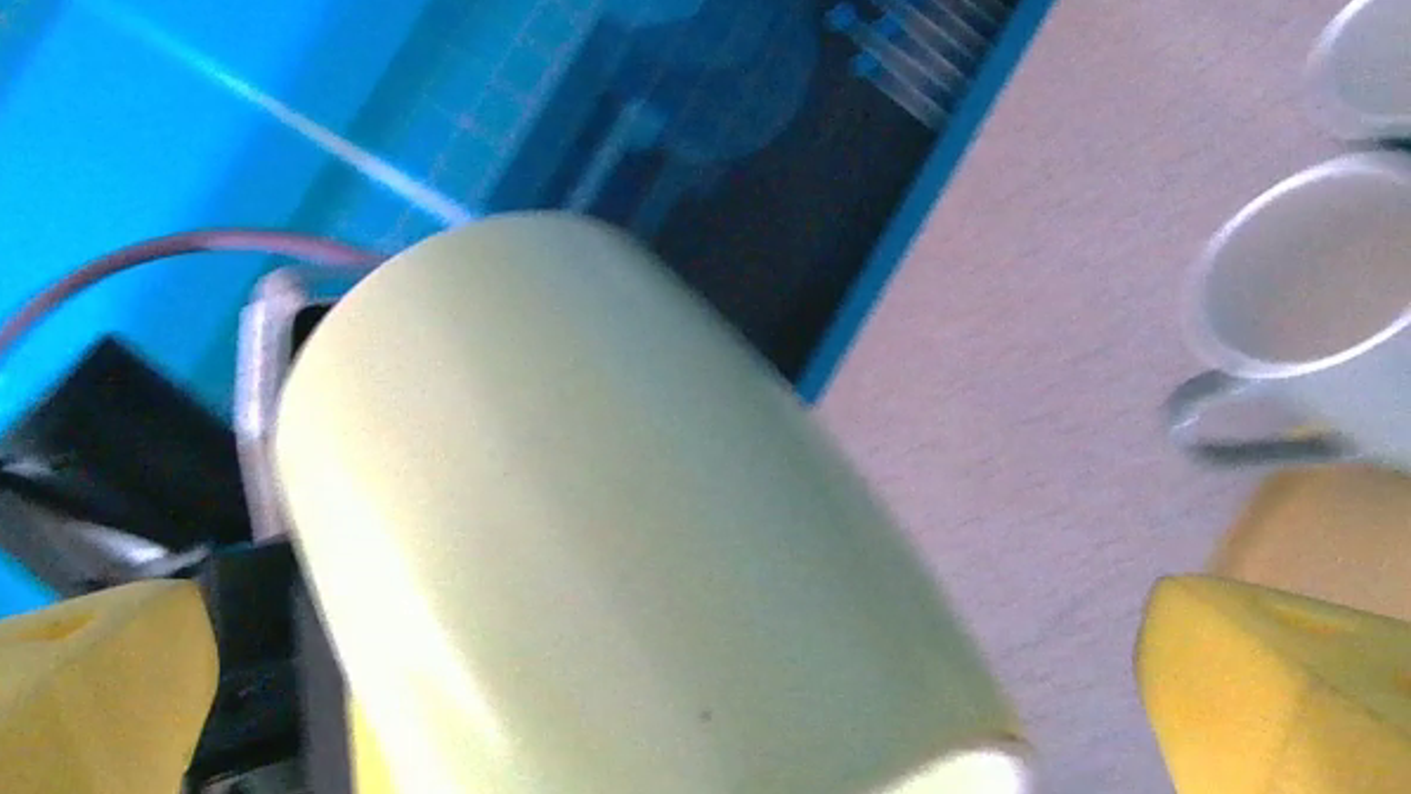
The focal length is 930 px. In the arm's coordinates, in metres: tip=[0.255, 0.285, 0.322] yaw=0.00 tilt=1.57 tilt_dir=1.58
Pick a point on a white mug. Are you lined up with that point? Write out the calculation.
White mug: pixel (1298, 310)
Going straight down, the gripper lands at: (737, 663)
Error right in the picture ≈ 0.068 m
Error up in the picture ≈ 0.201 m
Picture right, in the arm's axes = (cos(yaw), sin(yaw)) = (cos(0.00), sin(0.00)) = (1.000, 0.000)
Picture up, in the arm's axes = (-sin(yaw), cos(yaw)) = (0.000, 1.000)
Move = error right · picture right + error up · picture up = 0.068 · (1.000, 0.000) + 0.201 · (0.000, 1.000) = (0.068, 0.201) m
New position = tip + move = (0.255, 0.285) + (0.068, 0.201) = (0.323, 0.486) m
Distance to move = √(0.068² + 0.201²) = 0.212 m
Lined up (within 0.02 m)? 0.212 ≥ 0.02, so no
